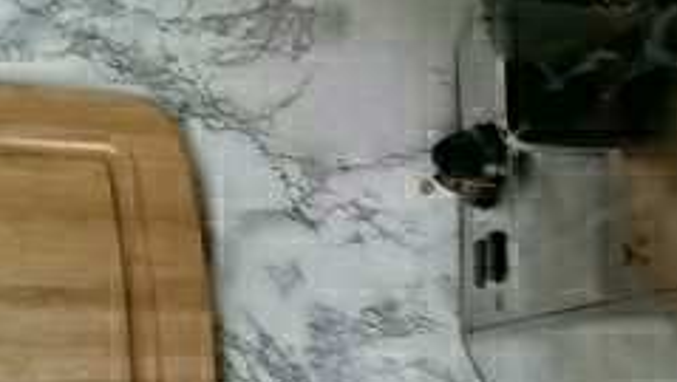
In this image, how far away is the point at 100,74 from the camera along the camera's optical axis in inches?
12.70

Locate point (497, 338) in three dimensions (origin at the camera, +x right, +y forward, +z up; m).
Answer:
(0.049, 0.268, -0.046)

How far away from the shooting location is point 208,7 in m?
0.335

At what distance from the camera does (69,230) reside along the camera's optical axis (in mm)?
290

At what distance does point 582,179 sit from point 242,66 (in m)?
0.158

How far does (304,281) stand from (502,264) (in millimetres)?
84

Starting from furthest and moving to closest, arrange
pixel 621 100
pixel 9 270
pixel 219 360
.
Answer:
pixel 219 360 > pixel 9 270 > pixel 621 100

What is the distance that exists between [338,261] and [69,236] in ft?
0.301

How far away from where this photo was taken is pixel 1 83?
298mm

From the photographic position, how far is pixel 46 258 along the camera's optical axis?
0.943ft

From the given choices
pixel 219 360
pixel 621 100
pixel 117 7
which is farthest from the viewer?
pixel 117 7

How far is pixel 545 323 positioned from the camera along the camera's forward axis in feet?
0.766

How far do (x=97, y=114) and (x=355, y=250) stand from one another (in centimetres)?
10.0

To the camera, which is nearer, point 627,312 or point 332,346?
point 627,312

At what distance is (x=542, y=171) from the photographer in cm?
23.9

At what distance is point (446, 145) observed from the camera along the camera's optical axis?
27.9 cm

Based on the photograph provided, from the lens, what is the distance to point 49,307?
0.932 feet

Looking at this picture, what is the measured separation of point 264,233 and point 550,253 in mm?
123

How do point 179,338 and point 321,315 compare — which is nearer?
point 179,338

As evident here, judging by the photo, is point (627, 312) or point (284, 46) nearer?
point (627, 312)

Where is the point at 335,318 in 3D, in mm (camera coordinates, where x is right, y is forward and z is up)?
(-1, 317, -46)

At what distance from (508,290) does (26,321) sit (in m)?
0.149

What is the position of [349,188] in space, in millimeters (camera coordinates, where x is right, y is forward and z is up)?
(4, 329, 1)
